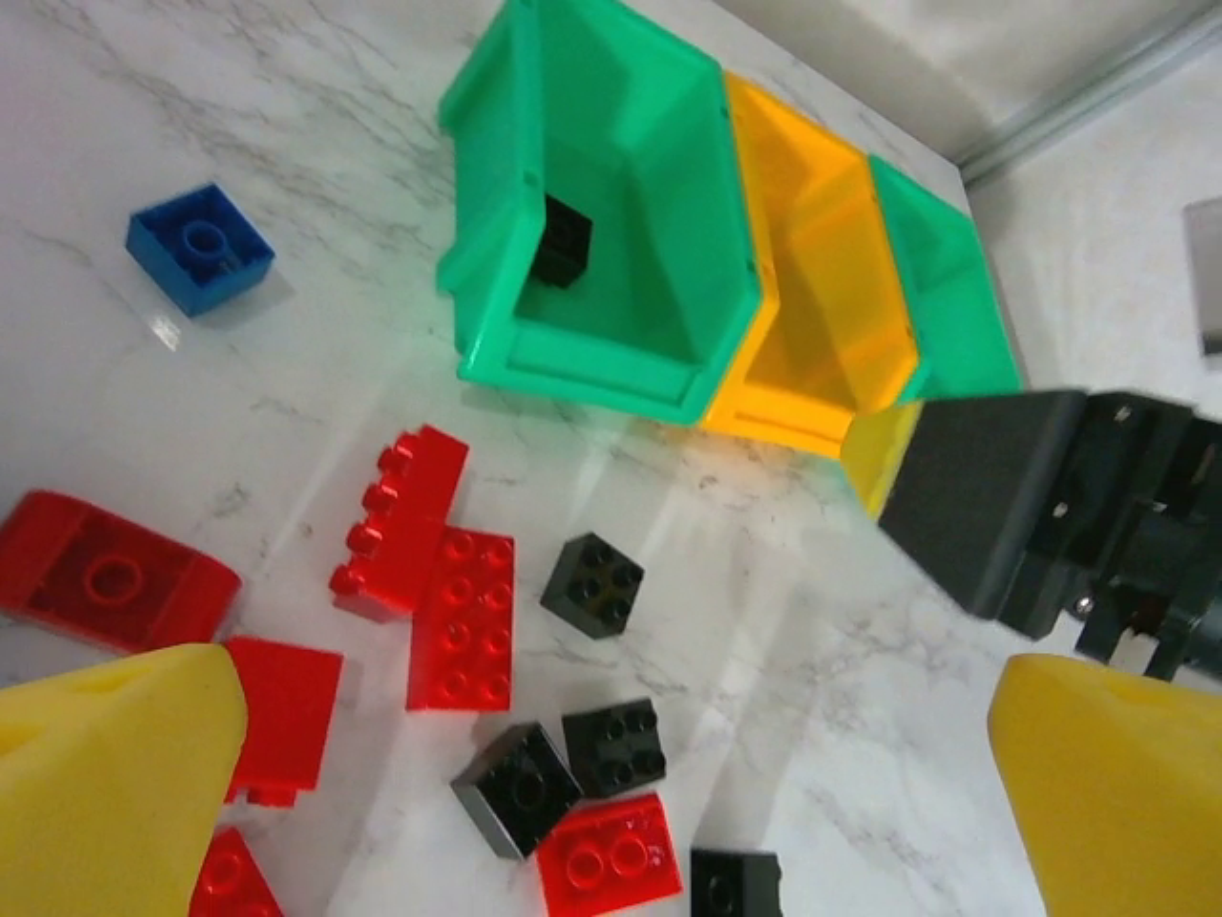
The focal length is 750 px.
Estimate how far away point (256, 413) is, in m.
0.26
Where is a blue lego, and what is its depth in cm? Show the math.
Position in the image: (197, 247)
Edge pixels: (157, 282), (238, 211)
Apparent size = √((238 - 157)² + (282 - 211)²) = 108 px
Real size ≈ 3.5 cm
Depth = focal length × real size / apparent size = 750 × 3.5 / 108 = 24.3 cm
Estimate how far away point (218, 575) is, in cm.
21.8
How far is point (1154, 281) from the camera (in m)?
0.64
